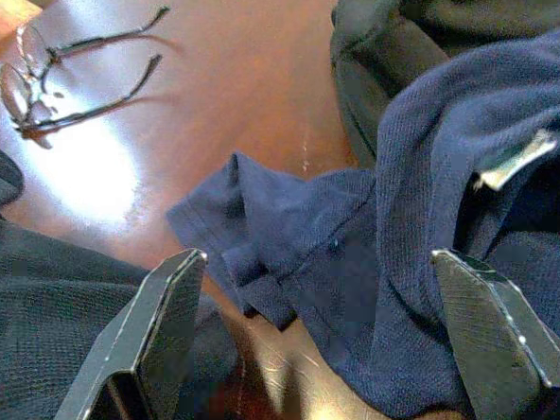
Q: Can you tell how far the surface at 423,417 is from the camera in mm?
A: The depth is 132 millimeters.
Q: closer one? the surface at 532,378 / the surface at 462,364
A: The surface at 532,378.
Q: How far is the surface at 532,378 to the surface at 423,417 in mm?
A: approx 82 millimeters
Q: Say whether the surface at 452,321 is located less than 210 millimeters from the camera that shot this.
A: Yes
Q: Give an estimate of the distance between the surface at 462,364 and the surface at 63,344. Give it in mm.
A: That's roughly 99 millimeters.
